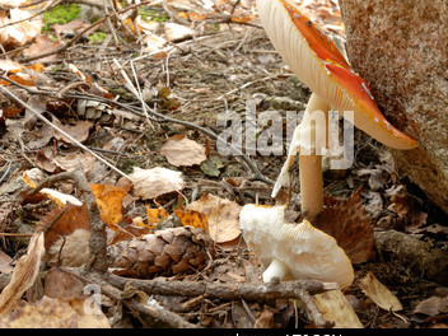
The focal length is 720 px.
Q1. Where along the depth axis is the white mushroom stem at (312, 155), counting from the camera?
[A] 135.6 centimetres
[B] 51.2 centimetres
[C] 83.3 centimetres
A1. B

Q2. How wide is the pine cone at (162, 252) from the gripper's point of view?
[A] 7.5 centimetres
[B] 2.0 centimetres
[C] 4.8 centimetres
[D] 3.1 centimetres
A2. D

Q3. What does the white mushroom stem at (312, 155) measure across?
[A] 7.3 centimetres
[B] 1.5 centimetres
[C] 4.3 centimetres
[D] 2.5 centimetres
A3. B

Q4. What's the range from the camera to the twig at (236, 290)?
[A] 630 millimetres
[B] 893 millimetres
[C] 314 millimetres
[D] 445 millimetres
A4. D

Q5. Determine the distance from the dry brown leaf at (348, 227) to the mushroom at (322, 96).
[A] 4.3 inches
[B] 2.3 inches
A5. A

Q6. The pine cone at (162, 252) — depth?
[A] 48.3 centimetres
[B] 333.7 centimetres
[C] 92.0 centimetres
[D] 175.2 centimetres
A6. A

